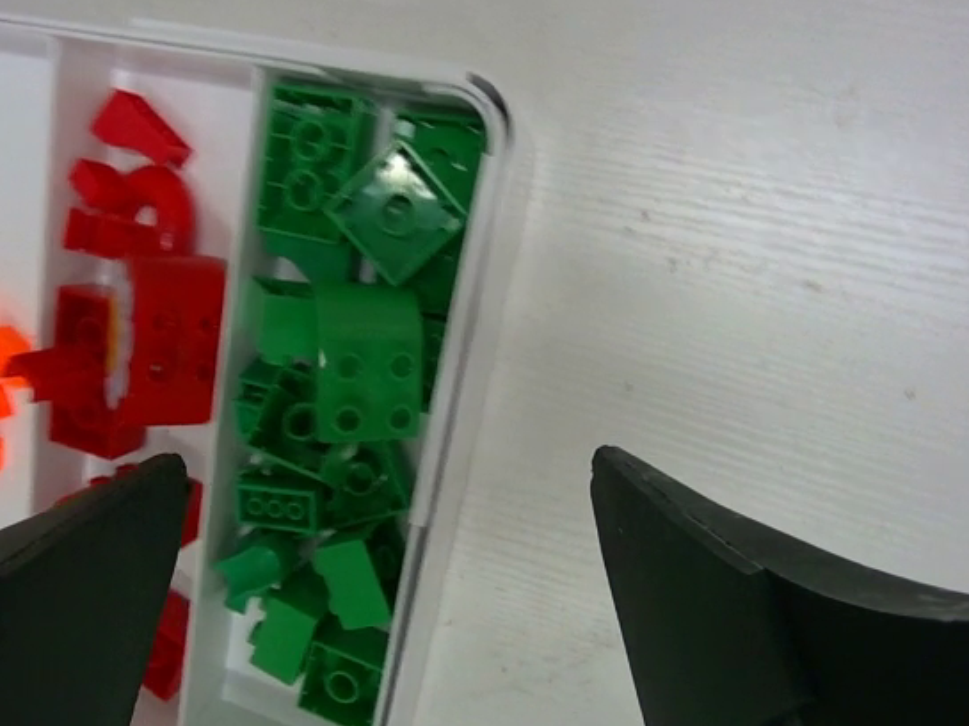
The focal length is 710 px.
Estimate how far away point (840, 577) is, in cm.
7.9
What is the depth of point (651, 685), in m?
0.113
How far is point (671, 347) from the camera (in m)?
0.239
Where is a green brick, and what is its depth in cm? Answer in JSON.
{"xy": [367, 371], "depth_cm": 21.0}
